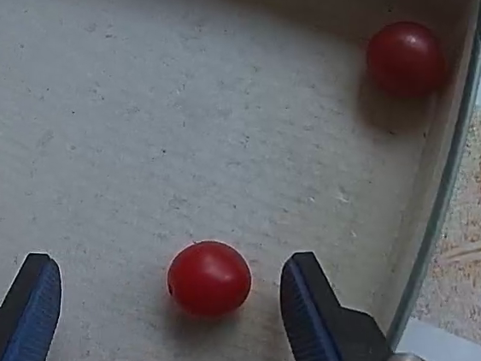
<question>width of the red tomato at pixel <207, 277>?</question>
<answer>roughly 2.0 centimeters</answer>
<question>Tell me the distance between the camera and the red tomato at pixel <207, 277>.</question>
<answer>roughly 12.1 centimeters</answer>
